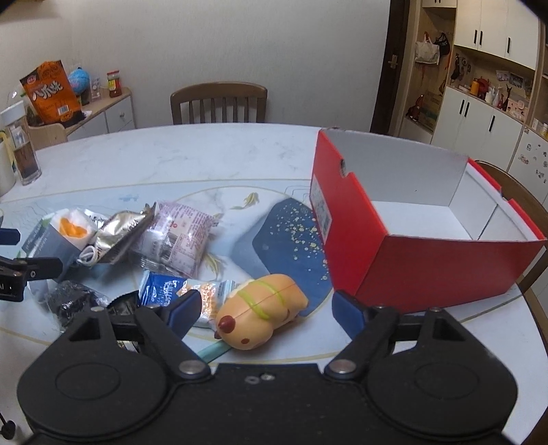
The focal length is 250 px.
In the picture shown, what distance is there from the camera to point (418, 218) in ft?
1.16

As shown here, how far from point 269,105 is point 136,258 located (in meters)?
1.15

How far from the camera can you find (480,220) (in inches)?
11.89

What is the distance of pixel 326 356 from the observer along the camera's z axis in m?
0.20

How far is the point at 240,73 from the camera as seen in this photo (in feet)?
3.41

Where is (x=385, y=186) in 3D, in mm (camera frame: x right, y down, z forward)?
(182, -74, 364)

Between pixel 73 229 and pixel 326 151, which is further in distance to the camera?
pixel 326 151

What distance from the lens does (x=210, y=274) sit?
0.26 meters

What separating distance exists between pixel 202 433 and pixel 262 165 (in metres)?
0.44

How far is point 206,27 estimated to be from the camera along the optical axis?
0.86 m

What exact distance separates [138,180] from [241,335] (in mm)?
346

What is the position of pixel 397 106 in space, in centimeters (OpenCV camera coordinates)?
(157.7, -157.3, 257.1)

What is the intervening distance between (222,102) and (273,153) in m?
0.81

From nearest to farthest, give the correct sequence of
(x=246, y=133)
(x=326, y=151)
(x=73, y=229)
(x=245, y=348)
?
(x=245, y=348), (x=73, y=229), (x=326, y=151), (x=246, y=133)

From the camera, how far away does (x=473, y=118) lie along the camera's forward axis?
4.863 feet

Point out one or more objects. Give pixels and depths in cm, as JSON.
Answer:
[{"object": "hot-dog shaped toy", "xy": [262, 310], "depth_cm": 17.9}, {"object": "dark blue placemat", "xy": [288, 240], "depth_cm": 30.5}, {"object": "open red box", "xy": [421, 260], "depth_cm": 16.9}, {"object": "purple-white packet", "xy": [178, 236], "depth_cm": 24.3}, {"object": "blue snack packet", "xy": [161, 291], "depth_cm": 21.5}, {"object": "wooden chair", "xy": [219, 103], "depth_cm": 110.0}]

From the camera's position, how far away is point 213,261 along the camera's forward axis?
0.27 metres

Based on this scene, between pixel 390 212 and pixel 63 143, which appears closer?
pixel 390 212
